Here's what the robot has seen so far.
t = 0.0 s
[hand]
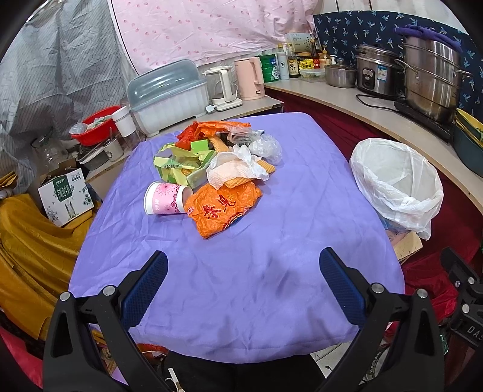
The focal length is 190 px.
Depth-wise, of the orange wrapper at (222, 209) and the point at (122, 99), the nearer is the orange wrapper at (222, 209).
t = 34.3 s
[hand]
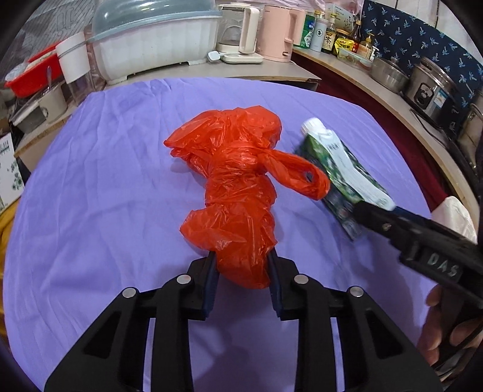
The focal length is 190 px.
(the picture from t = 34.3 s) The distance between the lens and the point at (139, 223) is 13.9 centimeters.
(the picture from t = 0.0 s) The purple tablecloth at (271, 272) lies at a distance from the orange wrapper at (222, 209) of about 13.5 centimeters.
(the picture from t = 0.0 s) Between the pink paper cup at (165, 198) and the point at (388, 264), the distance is 40.3 centimeters.
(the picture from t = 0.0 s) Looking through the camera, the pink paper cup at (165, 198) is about 32.4 centimeters away.
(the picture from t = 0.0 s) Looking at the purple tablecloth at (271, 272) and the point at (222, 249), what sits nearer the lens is the purple tablecloth at (271, 272).
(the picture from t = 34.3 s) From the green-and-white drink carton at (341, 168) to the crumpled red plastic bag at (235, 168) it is 11.0 centimeters.
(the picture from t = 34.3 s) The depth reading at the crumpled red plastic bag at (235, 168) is 11.8 centimeters.
